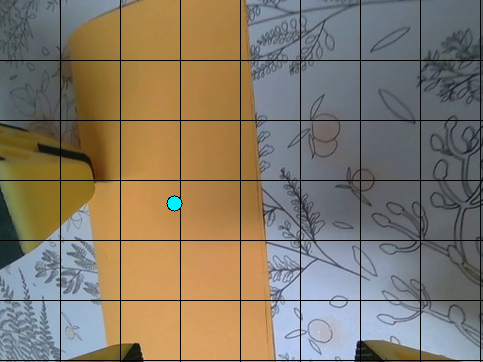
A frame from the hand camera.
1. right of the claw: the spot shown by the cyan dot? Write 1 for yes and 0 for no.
0
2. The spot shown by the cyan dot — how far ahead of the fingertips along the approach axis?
about 0.070 metres
